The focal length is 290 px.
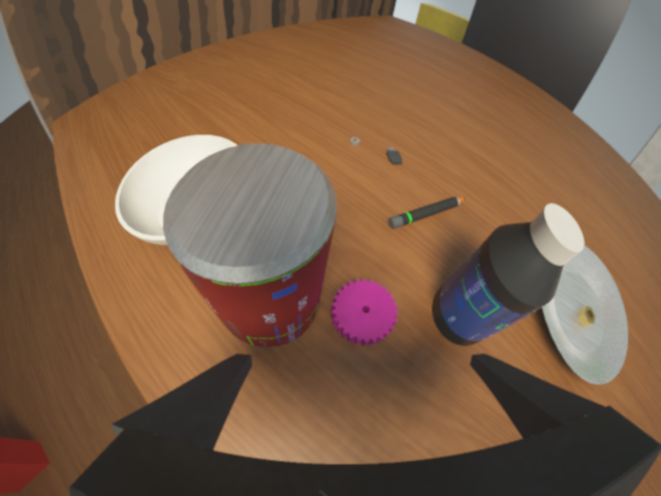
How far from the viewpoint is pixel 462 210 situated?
0.891ft

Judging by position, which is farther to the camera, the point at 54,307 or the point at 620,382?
the point at 54,307

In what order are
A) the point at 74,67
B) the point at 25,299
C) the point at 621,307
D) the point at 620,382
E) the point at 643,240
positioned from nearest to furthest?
1. the point at 620,382
2. the point at 621,307
3. the point at 74,67
4. the point at 643,240
5. the point at 25,299

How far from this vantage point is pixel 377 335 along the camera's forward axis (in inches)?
7.24

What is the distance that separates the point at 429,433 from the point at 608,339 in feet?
0.79

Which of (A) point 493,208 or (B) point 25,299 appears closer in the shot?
(A) point 493,208

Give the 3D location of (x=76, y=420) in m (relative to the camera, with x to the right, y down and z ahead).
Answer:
(-0.911, 0.618, 0.603)

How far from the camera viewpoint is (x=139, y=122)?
0.31 metres

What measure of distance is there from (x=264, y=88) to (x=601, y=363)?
1.768ft

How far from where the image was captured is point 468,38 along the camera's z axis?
1069mm

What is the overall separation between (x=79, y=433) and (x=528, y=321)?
4.202ft

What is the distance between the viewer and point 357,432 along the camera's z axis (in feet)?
0.52

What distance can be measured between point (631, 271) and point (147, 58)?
0.93m

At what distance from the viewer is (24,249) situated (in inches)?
35.31

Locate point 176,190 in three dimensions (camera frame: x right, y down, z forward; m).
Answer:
(-0.065, -0.024, 0.107)

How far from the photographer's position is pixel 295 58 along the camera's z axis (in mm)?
439

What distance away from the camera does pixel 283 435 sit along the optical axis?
15.2cm
